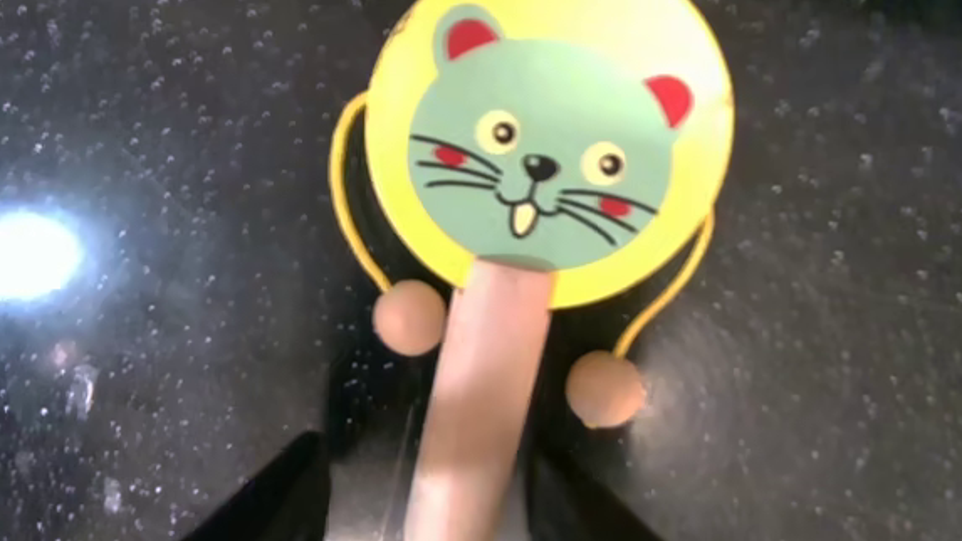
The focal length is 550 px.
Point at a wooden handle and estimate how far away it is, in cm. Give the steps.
Location: (470, 405)
Edge pixels: (429, 410), (519, 431)
Size in the image = √((519 - 429)² + (431 - 410)²) = 92 px
Physical size ≈ 1.3 cm
Depth = focal length · physical size / size in the image = 550 · 1.3 / 92 = 7.8 cm
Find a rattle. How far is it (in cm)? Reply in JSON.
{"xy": [546, 135], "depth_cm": 7.1}
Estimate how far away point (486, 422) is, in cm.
7.7
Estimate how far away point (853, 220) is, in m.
0.08
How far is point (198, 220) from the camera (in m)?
0.09
